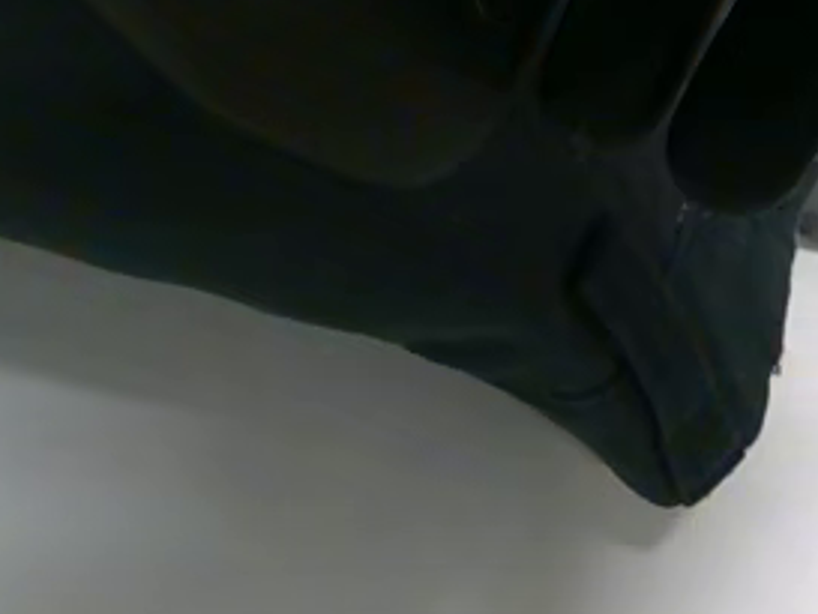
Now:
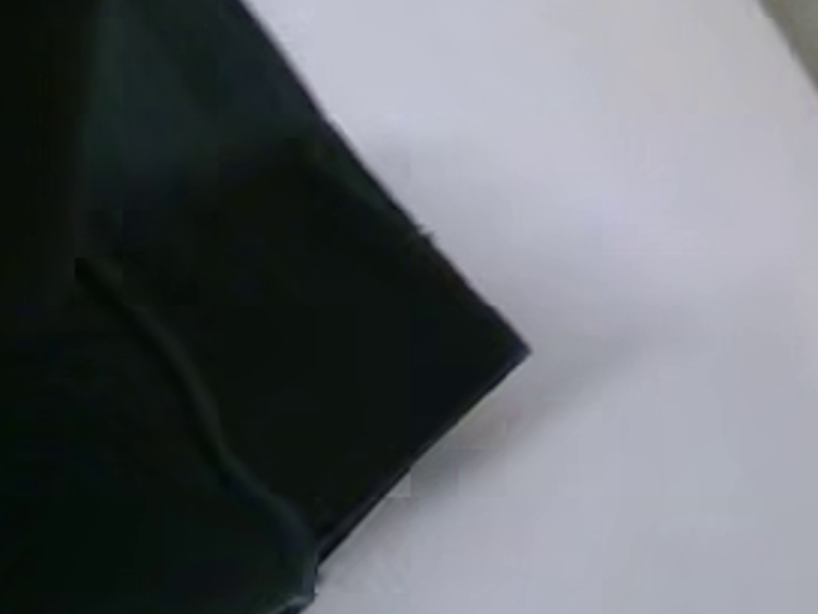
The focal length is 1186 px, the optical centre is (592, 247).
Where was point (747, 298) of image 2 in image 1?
out of view
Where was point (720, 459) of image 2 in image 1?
out of view
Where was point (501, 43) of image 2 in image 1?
out of view
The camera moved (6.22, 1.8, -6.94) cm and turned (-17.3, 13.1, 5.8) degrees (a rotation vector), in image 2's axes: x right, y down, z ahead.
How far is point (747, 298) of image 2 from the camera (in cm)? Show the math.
Same point in image 1: out of view, so can't triangulate
Estimated depth ≈ 44.2 cm
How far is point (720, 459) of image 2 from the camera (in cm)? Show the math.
Same point in image 1: out of view, so can't triangulate
Estimated depth ≈ 37.3 cm
